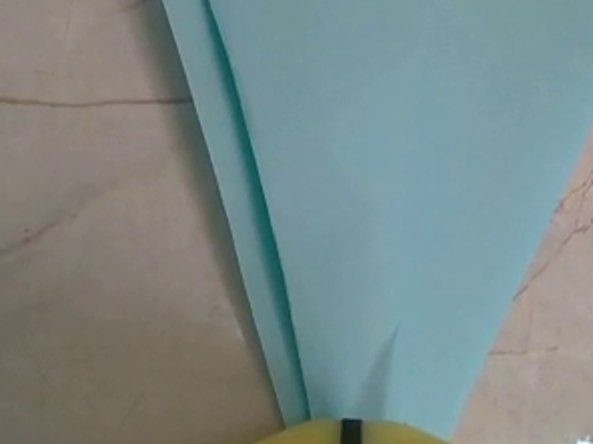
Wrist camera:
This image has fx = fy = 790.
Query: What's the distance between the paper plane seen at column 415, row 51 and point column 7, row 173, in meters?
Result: 0.050
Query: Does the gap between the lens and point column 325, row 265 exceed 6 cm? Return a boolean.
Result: True
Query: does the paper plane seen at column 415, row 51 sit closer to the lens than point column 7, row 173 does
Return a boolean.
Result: False
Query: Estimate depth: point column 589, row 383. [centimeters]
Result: 12.3
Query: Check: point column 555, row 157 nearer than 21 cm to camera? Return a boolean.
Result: True
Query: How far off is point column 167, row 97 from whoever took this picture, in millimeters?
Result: 82
